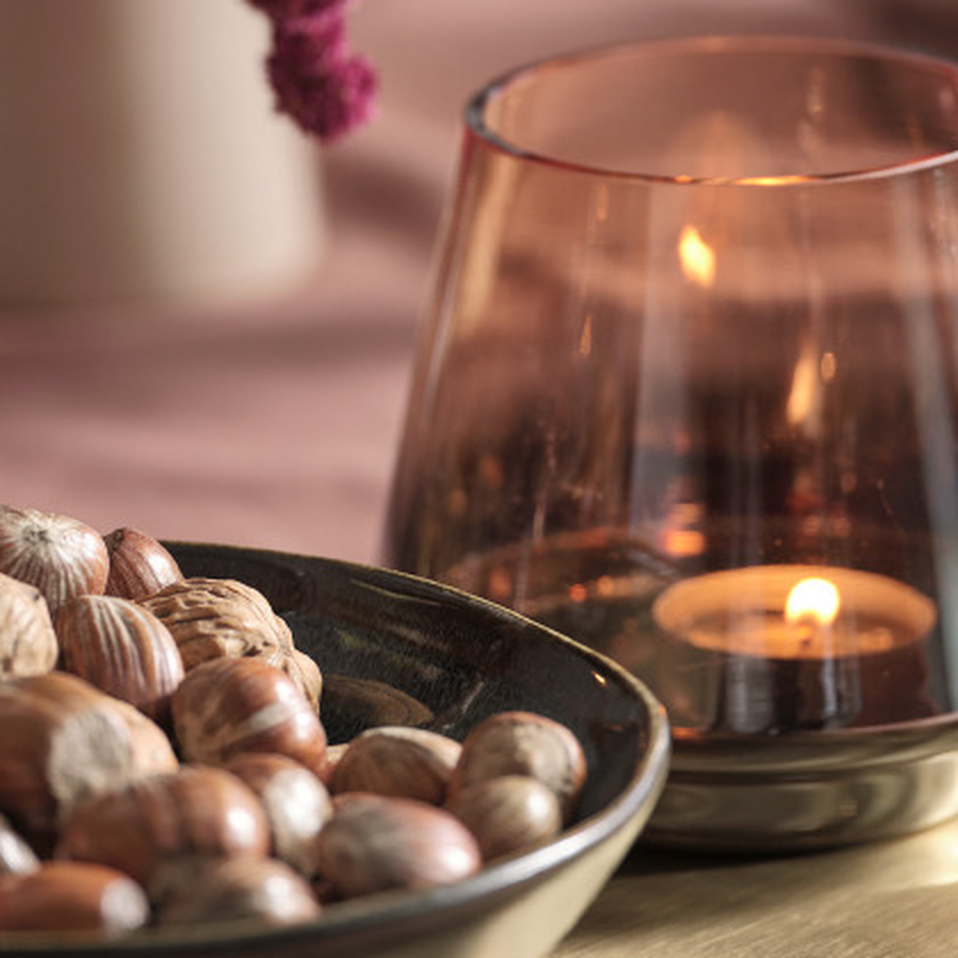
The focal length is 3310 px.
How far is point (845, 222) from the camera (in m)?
0.451
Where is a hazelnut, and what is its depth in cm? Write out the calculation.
Location: (165, 822)
Opposite edges: (60, 838), (261, 808)
Size in the image = √((261 - 60)² + (838 - 808)²) = 203 px
Physical size ≈ 2.3 cm
Distance from the camera = focal length × physical size / size in the image = 3310 × 2.3 / 203 = 37.5 cm
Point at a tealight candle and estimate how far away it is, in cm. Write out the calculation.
Location: (794, 648)
Opposite edges: (667, 651), (922, 646)
Size in the image = √((922 - 667)² + (651 - 646)²) = 255 px
Physical size ≈ 3.5 cm
Distance from the camera = focal length × physical size / size in the image = 3310 × 3.5 / 255 = 45.4 cm
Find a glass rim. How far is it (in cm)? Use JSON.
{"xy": [747, 49], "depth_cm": 50.8}
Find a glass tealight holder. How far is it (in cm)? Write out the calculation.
Location: (769, 420)
Opposite edges: (598, 51), (947, 810)
Size in the image = √((947 - 598)² + (810 - 51)²) = 835 px
Physical size ≈ 11.6 cm
Distance from the camera = focal length × physical size / size in the image = 3310 × 11.6 / 835 = 46.0 cm
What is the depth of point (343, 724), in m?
0.433
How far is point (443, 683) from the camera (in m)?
0.426
